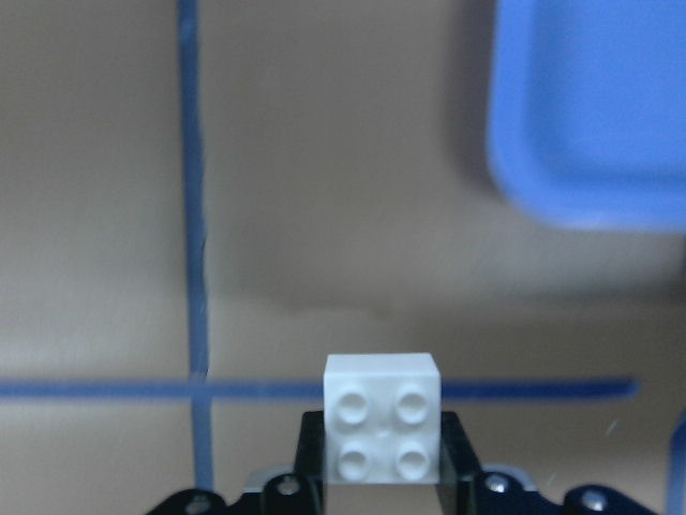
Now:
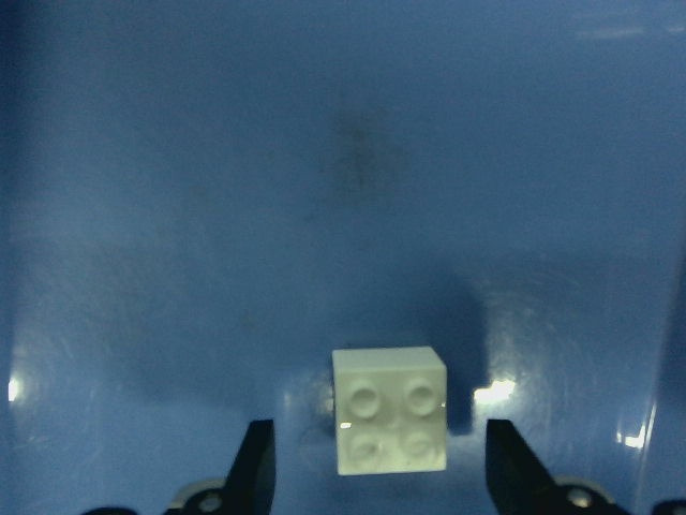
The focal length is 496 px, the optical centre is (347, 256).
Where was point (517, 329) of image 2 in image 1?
out of view
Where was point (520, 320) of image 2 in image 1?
out of view
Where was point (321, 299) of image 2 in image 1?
out of view
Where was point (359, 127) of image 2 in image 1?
out of view
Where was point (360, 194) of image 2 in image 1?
out of view
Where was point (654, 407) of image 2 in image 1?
out of view
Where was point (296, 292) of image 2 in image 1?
out of view
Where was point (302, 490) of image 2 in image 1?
out of view
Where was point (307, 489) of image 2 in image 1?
out of view
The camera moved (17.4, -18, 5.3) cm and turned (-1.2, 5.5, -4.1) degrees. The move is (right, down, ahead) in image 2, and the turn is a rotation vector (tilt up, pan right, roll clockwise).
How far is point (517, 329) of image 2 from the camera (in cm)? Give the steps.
In image 1: out of view, so can't triangulate
Depth by eye ≈ 17.6 cm
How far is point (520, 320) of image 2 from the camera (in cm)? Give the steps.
In image 1: out of view, so can't triangulate
Depth by eye ≈ 17.6 cm
